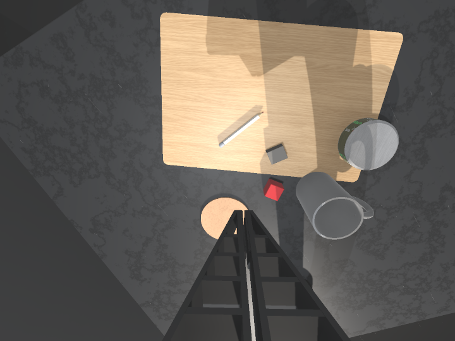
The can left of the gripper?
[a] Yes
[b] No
[b]

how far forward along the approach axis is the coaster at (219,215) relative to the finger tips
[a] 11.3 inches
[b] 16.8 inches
[a]

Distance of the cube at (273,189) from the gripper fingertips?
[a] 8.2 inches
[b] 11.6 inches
[b]

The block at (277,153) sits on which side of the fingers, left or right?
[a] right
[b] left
[a]

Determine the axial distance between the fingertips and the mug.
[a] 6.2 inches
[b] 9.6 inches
[b]

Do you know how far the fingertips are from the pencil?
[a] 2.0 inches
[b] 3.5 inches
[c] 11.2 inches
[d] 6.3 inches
[c]

